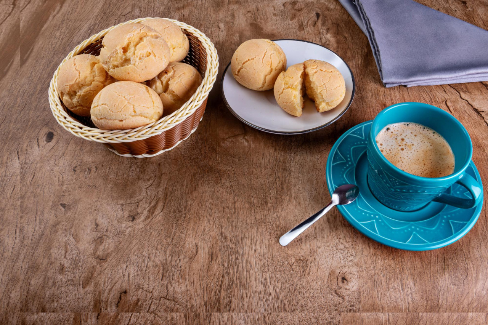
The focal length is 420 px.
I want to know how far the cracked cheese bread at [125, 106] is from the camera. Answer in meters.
It's roughly 0.421 meters from the lens.
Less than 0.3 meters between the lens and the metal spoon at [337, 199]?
Nope.
